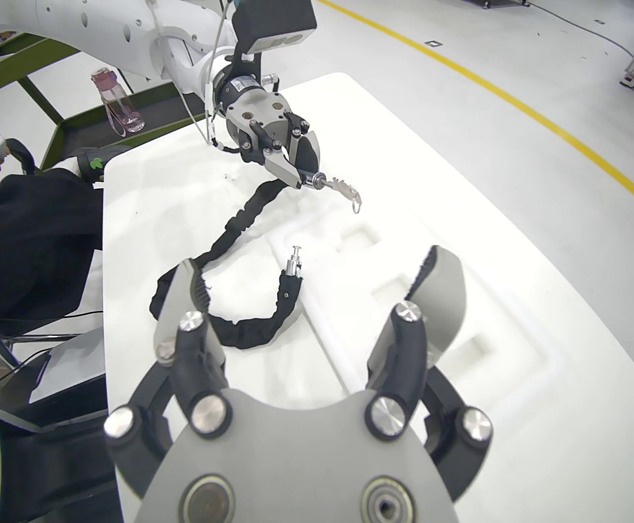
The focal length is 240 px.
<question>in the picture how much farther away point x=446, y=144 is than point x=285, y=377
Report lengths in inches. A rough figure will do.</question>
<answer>40 inches</answer>
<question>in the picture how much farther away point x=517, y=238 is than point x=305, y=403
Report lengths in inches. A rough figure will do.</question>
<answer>2 inches</answer>
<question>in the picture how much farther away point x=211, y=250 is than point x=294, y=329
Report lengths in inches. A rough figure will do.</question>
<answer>2 inches</answer>
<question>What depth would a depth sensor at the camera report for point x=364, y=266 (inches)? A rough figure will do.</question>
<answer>12 inches</answer>
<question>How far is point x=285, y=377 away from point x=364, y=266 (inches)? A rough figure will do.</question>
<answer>6 inches</answer>
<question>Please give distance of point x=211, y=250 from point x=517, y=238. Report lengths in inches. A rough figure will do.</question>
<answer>17 inches</answer>
